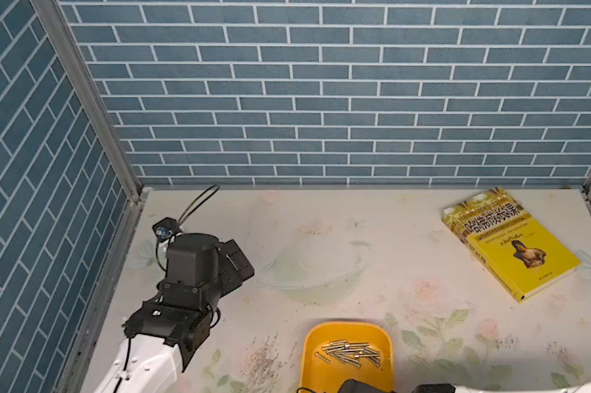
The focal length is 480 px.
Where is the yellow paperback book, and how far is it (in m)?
(528, 260), 1.054 m
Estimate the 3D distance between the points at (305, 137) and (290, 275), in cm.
33.4
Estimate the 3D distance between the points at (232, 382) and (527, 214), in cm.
75.5
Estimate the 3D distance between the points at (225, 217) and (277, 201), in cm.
13.3
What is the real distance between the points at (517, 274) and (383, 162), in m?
0.422
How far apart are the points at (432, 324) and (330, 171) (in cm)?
48.0
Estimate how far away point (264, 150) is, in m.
1.178
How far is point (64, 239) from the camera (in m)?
0.969
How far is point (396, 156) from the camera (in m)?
1.193
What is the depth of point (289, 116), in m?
1.106
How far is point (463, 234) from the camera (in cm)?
110.3
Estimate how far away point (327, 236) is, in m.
1.143
